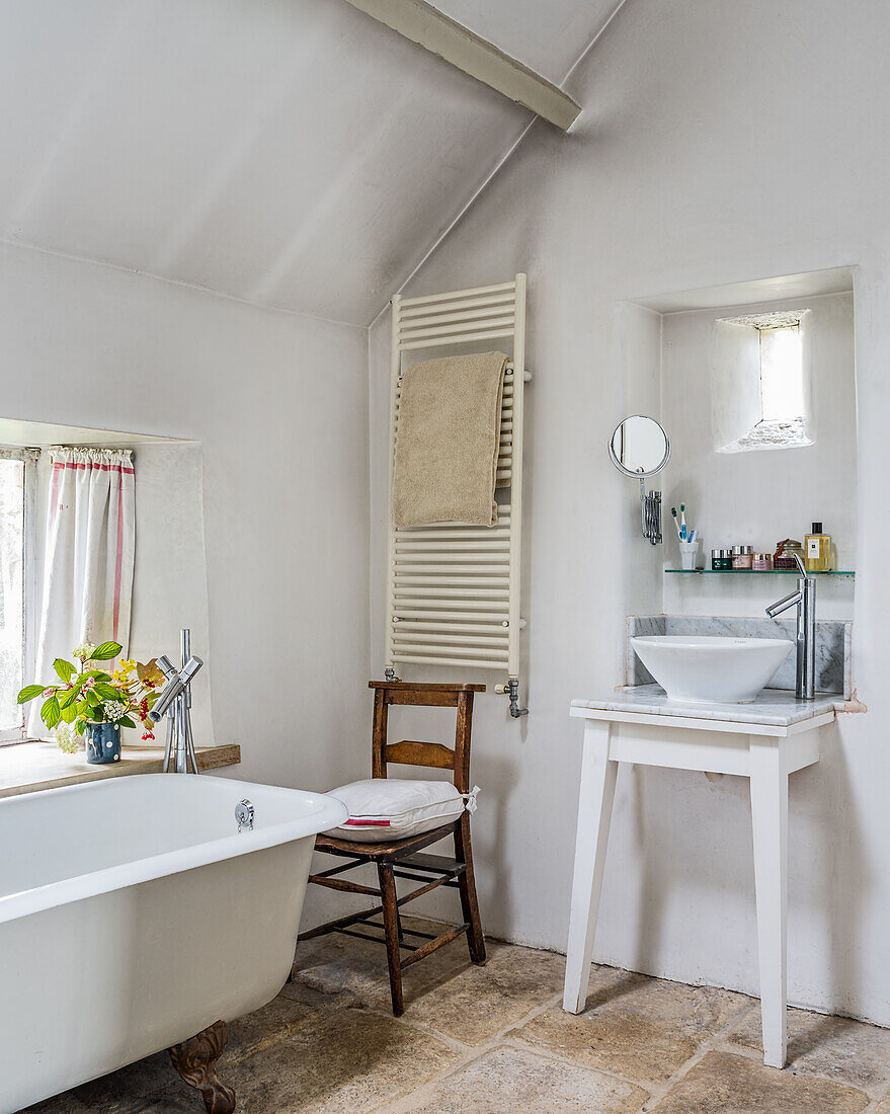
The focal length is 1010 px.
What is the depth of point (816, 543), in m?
2.908
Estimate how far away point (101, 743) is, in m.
2.842
